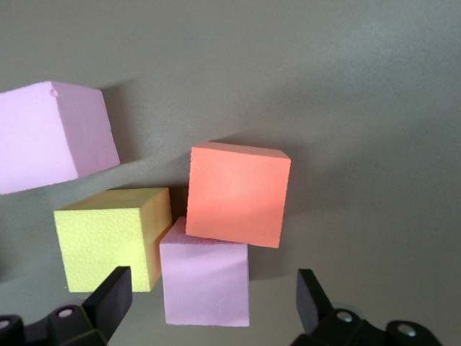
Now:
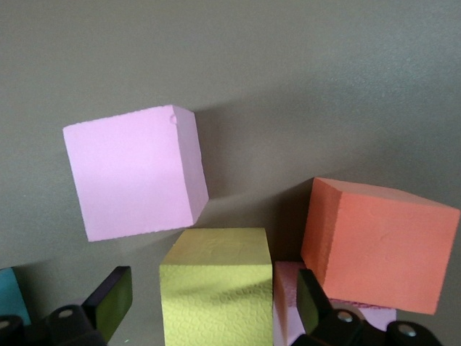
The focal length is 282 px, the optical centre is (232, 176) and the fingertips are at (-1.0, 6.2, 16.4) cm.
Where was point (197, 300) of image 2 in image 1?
[86, 238]
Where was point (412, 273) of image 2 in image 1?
[256, 213]
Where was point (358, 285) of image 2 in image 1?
[213, 224]
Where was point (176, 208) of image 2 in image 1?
[63, 164]
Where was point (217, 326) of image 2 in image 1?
[104, 259]
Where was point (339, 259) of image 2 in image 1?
[196, 203]
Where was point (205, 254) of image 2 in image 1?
[98, 203]
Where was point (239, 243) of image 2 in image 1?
[134, 196]
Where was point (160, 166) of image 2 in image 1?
[47, 132]
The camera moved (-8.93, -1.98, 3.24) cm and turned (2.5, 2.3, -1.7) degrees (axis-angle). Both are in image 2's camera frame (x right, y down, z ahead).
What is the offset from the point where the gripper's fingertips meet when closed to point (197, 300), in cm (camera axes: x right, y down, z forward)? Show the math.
Match in image 1: (86, 238)
Lens distortion: small
Without the rotation = (86, 238) rotated by (-2.5, -2.3, 1.7) degrees = (68, 248)
Parallax in x = 68 - 197 = -129 px
Pixels from centre = 68 - 232 = -164 px
Depth = (focal length * move right - pixels from centre * move ahead) / parallax = (282 * (-8.93) - (-164) * 3.24) / (-129) = (-2518.26 - (-531.36)) / (-129) = -1986.9 / (-129) = 15.4 cm
Right of the camera = (x - centre x) * depth / focal length = (197 - 232) * 15.4 / 282 = -1.9 cm
Down from the camera = (y - centre y) * depth / focal length = (300 - 176) * 15.4 / 282 = 6.8 cm
From the fingertips = (right, down, depth) - fingertips = (-1.9, 6.8, 15.4) - (-1.0, 6.2, 16.4) = (-0.9, 0.6, -1.0) cm
Would the fingertips close on that exact spot? yes
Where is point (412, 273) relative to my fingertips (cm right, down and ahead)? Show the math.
Match in image 1: (256, 213)
Lens distortion: small
Without the rotation = (256, 213) rotated by (-2.5, -2.3, 1.7) degrees = (243, 226)
Parallax in x = 243 - 412 = -169 px
Pixels from centre = 243 - 232 = 11 px
Depth = (focal length * move right - pixels from centre * move ahead) / parallax = (282 * (-8.93) - 11 * 3.24) / (-169) = (-2518.26 - 35.64) / (-169) = -2553.9 / (-169) = 15.1 cm
Right of the camera ≈ 9.8 cm
Down from the camera ≈ 5.2 cm
From the fingertips = (right, down, depth) - fingertips = (9.8, 5.2, 15.1) - (-1.0, 6.2, 16.4) = (10.8, -1.0, -1.3) cm
Would the fingertips close on that exact spot? no
